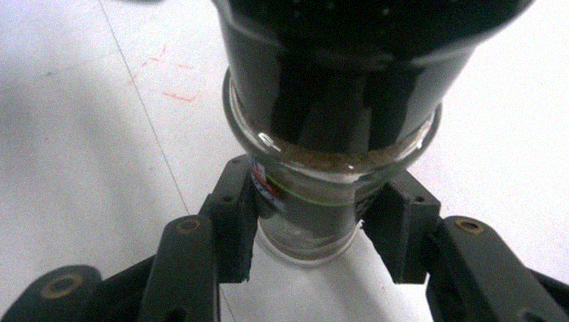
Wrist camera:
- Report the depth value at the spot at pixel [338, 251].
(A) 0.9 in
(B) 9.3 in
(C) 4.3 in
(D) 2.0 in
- C
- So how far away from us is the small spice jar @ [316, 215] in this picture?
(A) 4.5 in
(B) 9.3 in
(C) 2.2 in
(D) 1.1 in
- C
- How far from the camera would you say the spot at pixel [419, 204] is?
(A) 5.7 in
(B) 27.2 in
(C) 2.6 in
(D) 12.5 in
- C
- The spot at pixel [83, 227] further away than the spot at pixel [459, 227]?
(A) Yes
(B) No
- A
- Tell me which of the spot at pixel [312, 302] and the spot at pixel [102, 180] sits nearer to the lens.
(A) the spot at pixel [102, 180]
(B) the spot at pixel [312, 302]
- B
